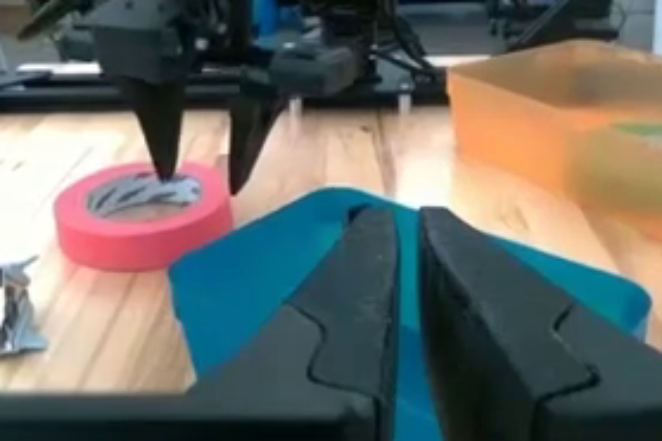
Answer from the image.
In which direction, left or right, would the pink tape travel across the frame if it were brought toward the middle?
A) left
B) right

B

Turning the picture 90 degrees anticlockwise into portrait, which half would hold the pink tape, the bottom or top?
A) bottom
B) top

A

